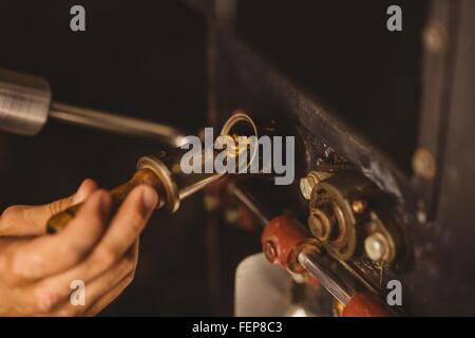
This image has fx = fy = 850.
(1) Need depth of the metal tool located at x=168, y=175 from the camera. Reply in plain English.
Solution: Maybe 80.3 cm.
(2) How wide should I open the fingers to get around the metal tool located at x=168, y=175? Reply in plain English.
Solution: Roughly 5.4 cm.
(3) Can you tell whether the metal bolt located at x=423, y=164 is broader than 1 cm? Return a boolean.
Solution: true
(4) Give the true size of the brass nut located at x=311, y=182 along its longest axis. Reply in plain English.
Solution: Around 2.8 cm, longest side.
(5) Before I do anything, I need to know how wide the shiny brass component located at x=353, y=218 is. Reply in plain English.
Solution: Probably around 7.3 cm.
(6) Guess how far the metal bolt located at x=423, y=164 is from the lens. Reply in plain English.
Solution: Around 72.6 cm.
